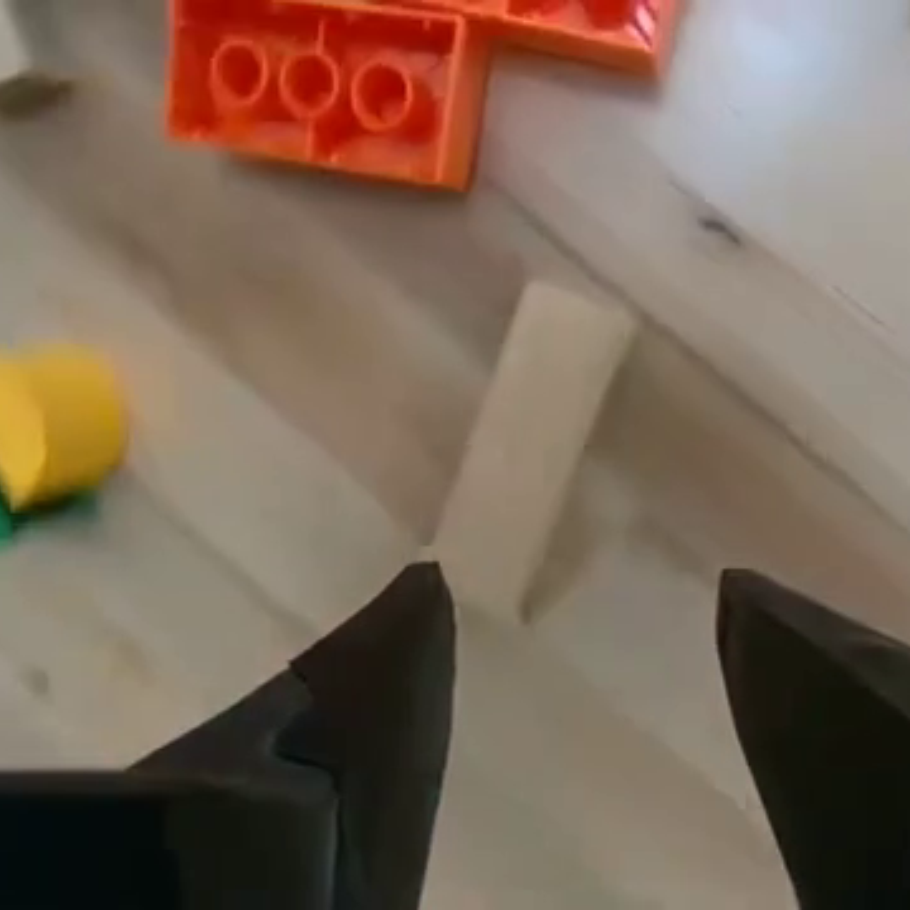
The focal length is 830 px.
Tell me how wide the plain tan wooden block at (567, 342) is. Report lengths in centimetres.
It measures about 2.4 centimetres.
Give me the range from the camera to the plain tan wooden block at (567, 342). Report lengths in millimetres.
The depth is 177 millimetres.
